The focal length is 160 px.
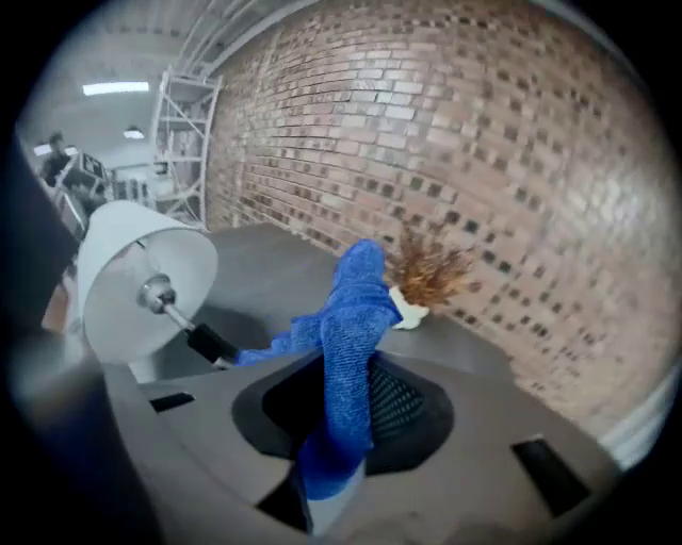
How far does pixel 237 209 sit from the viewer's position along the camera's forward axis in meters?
1.17

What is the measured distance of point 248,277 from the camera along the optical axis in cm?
39.9

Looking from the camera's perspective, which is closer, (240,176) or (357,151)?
(357,151)

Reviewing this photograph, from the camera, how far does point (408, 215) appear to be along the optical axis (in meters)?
0.57

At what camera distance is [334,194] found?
700 millimetres

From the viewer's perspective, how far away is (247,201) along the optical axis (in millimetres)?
1060

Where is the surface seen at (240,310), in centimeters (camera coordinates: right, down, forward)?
(-22.3, 9.1, 30.7)

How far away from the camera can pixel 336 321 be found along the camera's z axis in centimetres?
9.9

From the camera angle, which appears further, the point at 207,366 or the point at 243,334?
the point at 243,334

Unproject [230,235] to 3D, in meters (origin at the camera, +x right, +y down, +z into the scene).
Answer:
(-0.441, -0.129, 0.548)

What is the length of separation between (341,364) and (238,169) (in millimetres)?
1511

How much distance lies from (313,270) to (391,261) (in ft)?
1.11

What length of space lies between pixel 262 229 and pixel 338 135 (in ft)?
1.79

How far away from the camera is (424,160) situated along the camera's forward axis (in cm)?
47.4

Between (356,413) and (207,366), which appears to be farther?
(207,366)

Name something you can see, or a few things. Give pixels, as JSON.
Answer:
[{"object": "stem", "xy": [179, 317]}]

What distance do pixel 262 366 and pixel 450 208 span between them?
0.65 meters

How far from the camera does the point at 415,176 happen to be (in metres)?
0.51
